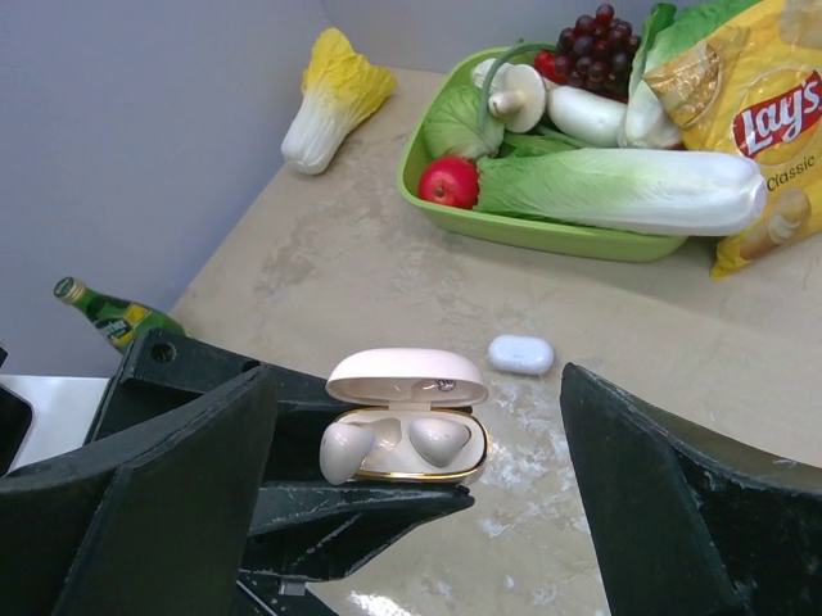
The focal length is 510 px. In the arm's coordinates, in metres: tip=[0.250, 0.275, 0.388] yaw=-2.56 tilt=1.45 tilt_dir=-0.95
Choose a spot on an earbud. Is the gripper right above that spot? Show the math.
Earbud: at (438, 439)
Where the gripper would land: (439, 408)
Error right in the image: about 0.001 m
Error up in the image: about -0.013 m
Image right, in the arm's axes = (cos(yaw), sin(yaw)) = (cos(-2.56), sin(-2.56)) = (-0.836, -0.549)
Image up, in the arm's axes = (-sin(yaw), cos(yaw)) = (0.549, -0.836)
Move = error right * image right + error up * image up = 0.001 * (-0.836, -0.549) + (-0.013) * (0.549, -0.836) = (-0.008, 0.010) m
Target = tip + move = (0.250, 0.275) + (-0.008, 0.010) = (0.242, 0.285) m
Length of the move = sqrt((-0.008)^2 + 0.010^2) = 0.013 m
Lined up (within 0.02 m)? 0.013 < 0.02, so yes
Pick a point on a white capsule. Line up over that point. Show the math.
White capsule: at (511, 353)
Where the gripper would land: (439, 408)
Error right in the image: about -0.007 m (measured parallel to the ground, though from here the point appears right of the landing spot)
Error up in the image: about 0.182 m
Image right, in the arm's axes = (cos(yaw), sin(yaw)) = (cos(-2.56), sin(-2.56)) = (-0.836, -0.549)
Image up, in the arm's axes = (-sin(yaw), cos(yaw)) = (0.549, -0.836)
Move = error right * image right + error up * image up = -0.007 * (-0.836, -0.549) + 0.182 * (0.549, -0.836) = (0.106, -0.148) m
Target = tip + move = (0.250, 0.275) + (0.106, -0.148) = (0.356, 0.127) m
Length of the move = sqrt(0.106^2 + (-0.148)^2) = 0.182 m
Already lined up (within 0.02 m)? 0.182 >= 0.02, so no
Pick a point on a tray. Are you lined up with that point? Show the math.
Tray: at (609, 244)
Where the gripper would land: (439, 408)
Error right in the image: about 0.106 m
Error up in the image: about 0.274 m
Image right, in the arm's axes = (cos(yaw), sin(yaw)) = (cos(-2.56), sin(-2.56)) = (-0.836, -0.549)
Image up, in the arm's axes = (-sin(yaw), cos(yaw)) = (0.549, -0.836)
Move = error right * image right + error up * image up = 0.106 * (-0.836, -0.549) + 0.274 * (0.549, -0.836) = (0.062, -0.287) m
Target = tip + move = (0.250, 0.275) + (0.062, -0.287) = (0.312, -0.012) m
Length of the move = sqrt(0.062^2 + (-0.287)^2) = 0.294 m
Lined up (within 0.02 m)? 0.294 >= 0.02, so no
